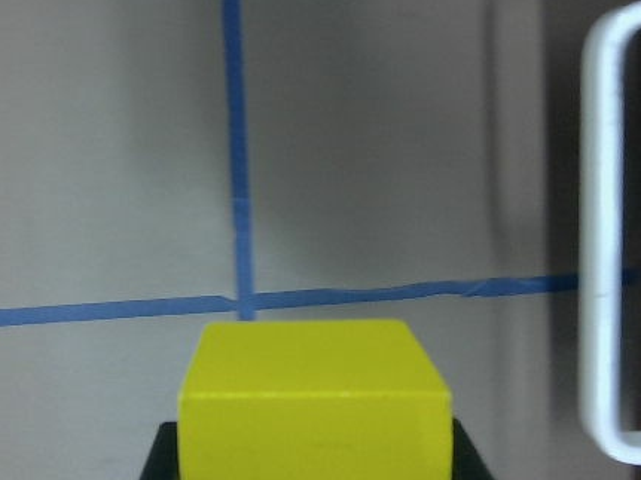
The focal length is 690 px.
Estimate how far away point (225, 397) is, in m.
0.133
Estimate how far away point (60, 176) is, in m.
0.382
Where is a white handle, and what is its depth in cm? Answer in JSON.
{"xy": [603, 54], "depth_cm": 23.2}
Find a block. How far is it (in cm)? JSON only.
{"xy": [316, 425], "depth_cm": 13.2}
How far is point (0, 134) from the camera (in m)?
0.377
